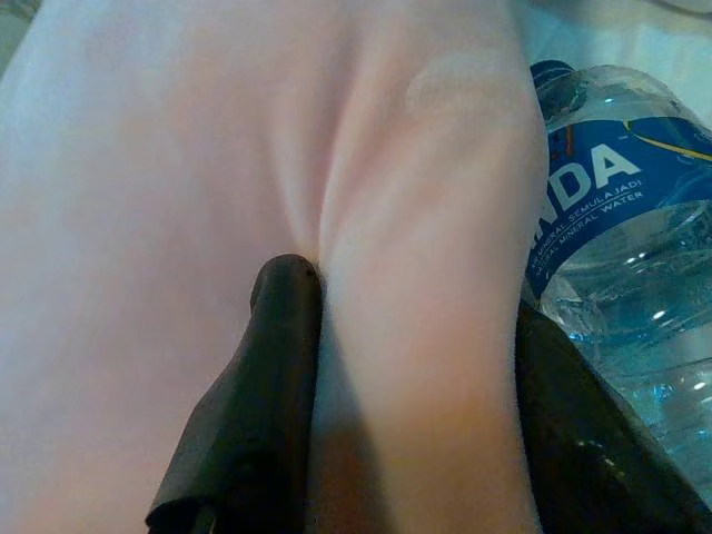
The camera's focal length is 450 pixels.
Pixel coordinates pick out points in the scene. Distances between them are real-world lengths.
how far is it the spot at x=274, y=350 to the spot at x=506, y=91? about 6.7 cm
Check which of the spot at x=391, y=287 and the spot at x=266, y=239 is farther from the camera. the spot at x=266, y=239
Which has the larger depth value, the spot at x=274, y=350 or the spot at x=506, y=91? the spot at x=506, y=91
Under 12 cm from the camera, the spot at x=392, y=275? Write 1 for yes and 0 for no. 1
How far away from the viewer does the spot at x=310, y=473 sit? about 6.6 cm
